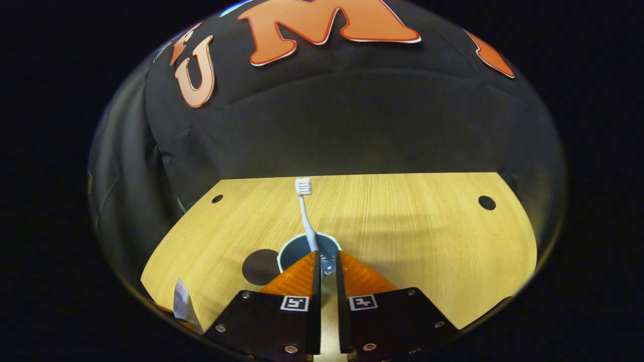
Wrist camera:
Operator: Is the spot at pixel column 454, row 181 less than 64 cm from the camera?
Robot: yep
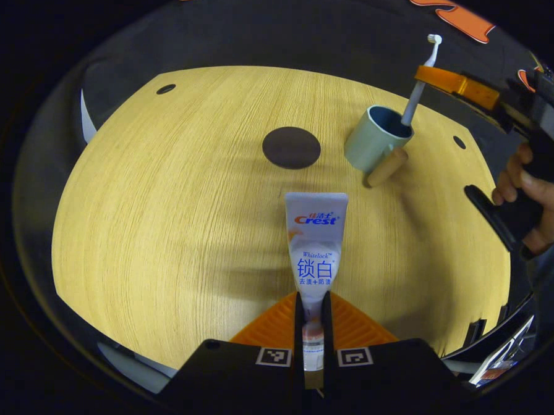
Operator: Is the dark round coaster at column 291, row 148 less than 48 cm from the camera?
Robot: yep
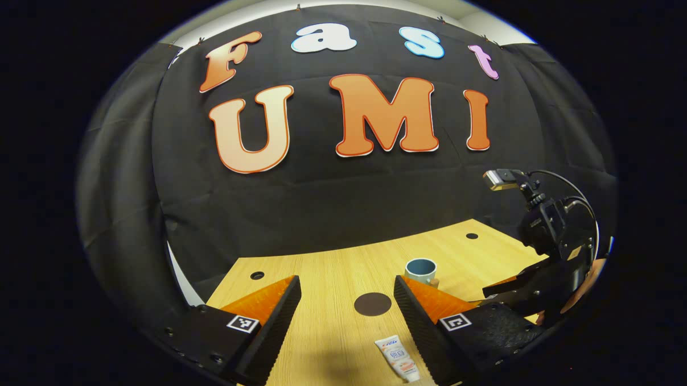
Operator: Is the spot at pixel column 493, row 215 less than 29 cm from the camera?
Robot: nope
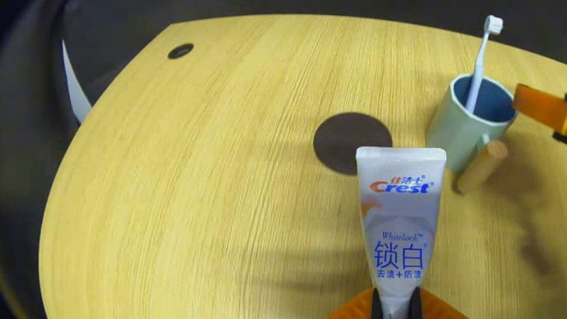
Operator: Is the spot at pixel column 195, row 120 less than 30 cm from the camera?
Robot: nope
